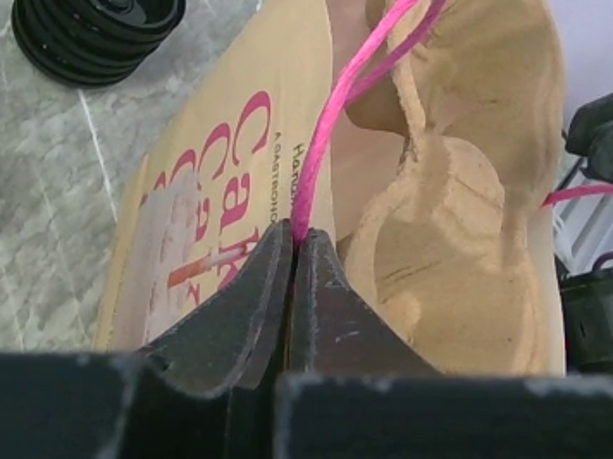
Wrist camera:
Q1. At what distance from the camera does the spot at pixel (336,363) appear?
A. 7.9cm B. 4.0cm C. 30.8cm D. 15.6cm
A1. A

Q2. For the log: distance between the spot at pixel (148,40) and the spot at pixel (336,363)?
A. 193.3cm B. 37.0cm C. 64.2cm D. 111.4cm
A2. B

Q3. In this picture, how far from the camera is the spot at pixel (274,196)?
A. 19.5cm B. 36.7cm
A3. A

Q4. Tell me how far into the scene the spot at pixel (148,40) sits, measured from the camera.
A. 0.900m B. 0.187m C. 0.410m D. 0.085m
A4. C

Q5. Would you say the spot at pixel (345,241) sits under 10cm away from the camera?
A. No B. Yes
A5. A

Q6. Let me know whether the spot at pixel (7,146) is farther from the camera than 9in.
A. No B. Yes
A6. B

